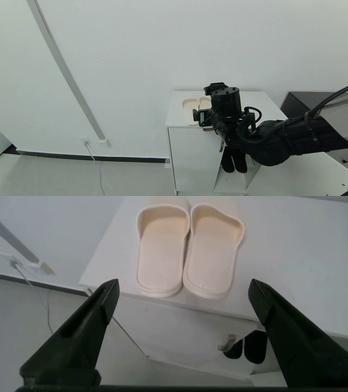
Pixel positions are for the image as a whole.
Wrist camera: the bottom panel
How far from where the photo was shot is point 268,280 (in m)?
0.284

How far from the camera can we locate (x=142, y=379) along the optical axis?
0.829 m

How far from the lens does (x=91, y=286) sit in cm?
28.0

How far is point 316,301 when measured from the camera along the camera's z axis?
26.8 cm
